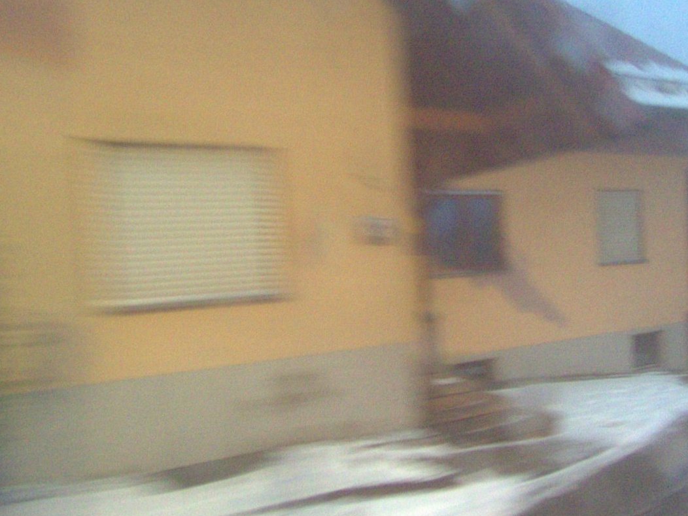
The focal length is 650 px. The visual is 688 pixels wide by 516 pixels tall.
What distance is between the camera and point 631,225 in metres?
11.4

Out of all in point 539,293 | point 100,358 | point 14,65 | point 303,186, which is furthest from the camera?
point 539,293

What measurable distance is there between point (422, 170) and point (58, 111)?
17.7ft

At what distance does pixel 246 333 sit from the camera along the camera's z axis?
5.33 m

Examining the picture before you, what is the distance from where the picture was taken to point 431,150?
8.38 m

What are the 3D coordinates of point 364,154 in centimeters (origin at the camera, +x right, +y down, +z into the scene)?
(19, -90, 595)

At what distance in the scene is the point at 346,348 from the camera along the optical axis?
18.9 feet

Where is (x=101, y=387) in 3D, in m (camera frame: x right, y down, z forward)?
(-1.80, 0.93, 4.78)

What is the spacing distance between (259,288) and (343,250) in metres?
0.84

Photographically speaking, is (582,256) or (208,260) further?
(582,256)

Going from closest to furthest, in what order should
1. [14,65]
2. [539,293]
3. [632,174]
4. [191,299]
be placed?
[14,65] < [191,299] < [539,293] < [632,174]

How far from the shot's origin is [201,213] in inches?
207

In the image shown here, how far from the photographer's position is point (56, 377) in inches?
182

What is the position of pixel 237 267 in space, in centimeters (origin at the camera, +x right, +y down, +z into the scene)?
(-89, 8, 542)

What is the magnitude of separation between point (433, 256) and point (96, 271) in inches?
217

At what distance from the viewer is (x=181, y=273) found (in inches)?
203

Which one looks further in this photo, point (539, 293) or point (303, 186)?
point (539, 293)

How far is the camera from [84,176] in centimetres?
481

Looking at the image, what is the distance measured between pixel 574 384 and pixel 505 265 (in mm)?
1979

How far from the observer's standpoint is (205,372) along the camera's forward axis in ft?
16.9

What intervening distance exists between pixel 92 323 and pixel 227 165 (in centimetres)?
161

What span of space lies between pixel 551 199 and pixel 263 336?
6628 mm
